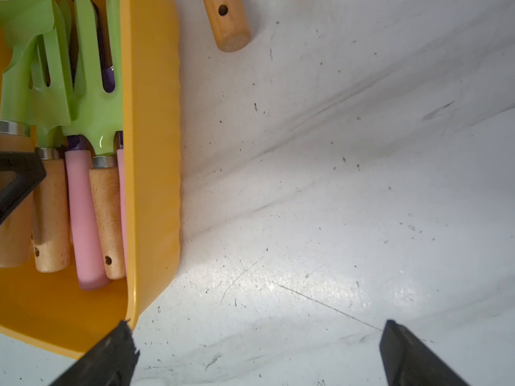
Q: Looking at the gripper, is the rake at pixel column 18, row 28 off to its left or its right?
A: left
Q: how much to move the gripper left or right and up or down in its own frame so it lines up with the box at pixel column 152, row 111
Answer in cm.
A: left by 6.3 and up by 5.5
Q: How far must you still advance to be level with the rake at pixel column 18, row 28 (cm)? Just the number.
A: 14.6
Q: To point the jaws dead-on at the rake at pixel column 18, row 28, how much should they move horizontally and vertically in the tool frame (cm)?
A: left by 16.9 and up by 9.6
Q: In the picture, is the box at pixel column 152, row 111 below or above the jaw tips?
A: above
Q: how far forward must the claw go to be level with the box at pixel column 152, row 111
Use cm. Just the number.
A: 8.9
